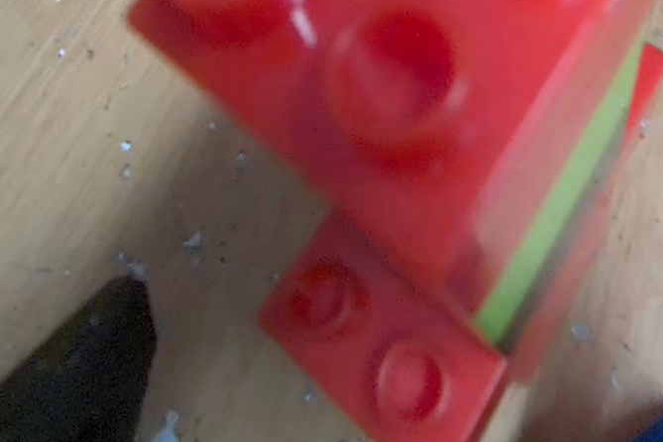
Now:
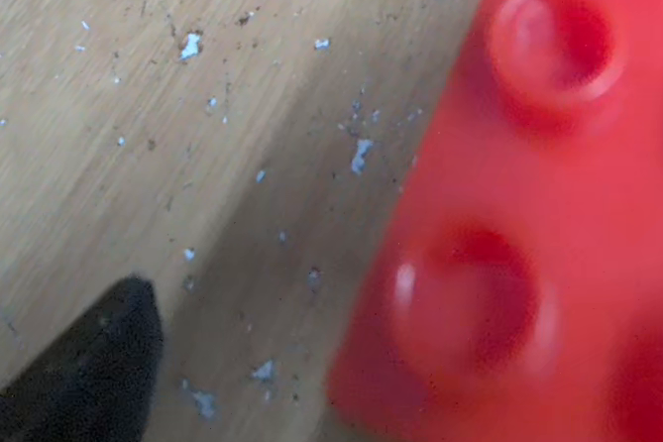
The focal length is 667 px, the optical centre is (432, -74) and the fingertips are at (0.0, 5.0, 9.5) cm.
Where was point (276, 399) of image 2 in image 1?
[204, 264]
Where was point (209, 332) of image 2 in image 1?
[144, 210]
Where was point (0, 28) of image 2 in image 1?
out of view
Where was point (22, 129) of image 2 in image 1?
out of view
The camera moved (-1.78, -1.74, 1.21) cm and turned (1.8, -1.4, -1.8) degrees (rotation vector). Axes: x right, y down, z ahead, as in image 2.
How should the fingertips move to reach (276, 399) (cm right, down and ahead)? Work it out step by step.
In image 1: (204, 264)
Lens distortion: small
With the camera's turn undone = (204, 264) rotated by (-1.8, 1.4, 1.8) degrees = (208, 281)
Parallax in y = 281 - 399 = -118 px
Pixels from centre = 281 - (-74) = 355 px
Depth = (focal length × move down - pixels from centre × move ahead) / parallax = (667 × (-1.74) - 355 × 1.21) / (-118) = (-1160.58 - 429.55) / (-118) = -1590.13 / (-118) = 13.5 cm
Right of the camera ≈ -3.2 cm
Down from the camera ≈ 9.0 cm
Offset = (right, down, depth) - fingertips = (-3.2, 9.0, 13.5) - (0.0, 5.0, 9.5) = (-3.2, 4.0, 4.0) cm
Between the fingers? no
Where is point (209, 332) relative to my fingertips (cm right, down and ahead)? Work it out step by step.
In image 1: (144, 210)
Lens distortion: small
With the camera's turn undone = (144, 210) rotated by (-1.8, 1.4, 1.8) degrees = (150, 223)
Parallax in y = 223 - 332 = -109 px
Pixels from centre = 223 - (-74) = 297 px
Depth = (focal length × move down - pixels from centre × move ahead) / parallax = (667 × (-1.74) - 297 × 1.21) / (-109) = (-1160.58 - 359.37) / (-109) = -1519.95 / (-109) = 13.9 cm
Right of the camera ≈ -4.7 cm
Down from the camera ≈ 7.9 cm
Offset = (right, down, depth) - fingertips = (-4.7, 7.9, 13.9) - (0.0, 5.0, 9.5) = (-4.7, 2.9, 4.4) cm
Between the fingers? no
